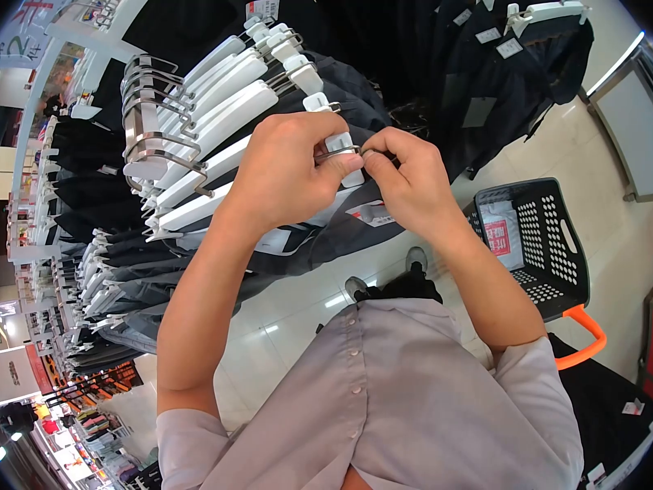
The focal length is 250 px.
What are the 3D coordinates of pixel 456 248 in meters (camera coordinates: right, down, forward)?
(0.118, 0.003, 0.207)

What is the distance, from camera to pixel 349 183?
0.815ft

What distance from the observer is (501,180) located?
1146 millimetres

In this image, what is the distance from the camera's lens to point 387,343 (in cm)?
32.7

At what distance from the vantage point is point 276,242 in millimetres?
414

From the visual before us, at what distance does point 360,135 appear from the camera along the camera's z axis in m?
0.250

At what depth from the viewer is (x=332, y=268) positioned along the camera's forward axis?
137.2 cm

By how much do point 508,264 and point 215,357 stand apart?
135.1 centimetres

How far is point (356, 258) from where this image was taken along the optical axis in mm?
1405

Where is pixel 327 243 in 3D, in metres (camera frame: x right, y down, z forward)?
(0.003, -0.002, 0.506)

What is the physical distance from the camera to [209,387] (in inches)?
9.60

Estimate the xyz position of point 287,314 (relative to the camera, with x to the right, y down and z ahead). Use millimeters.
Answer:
(-253, 462, 1600)

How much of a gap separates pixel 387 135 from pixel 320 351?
288 millimetres

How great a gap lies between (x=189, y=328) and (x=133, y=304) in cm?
55.2

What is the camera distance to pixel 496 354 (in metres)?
0.255

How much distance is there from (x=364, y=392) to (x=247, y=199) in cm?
23.7
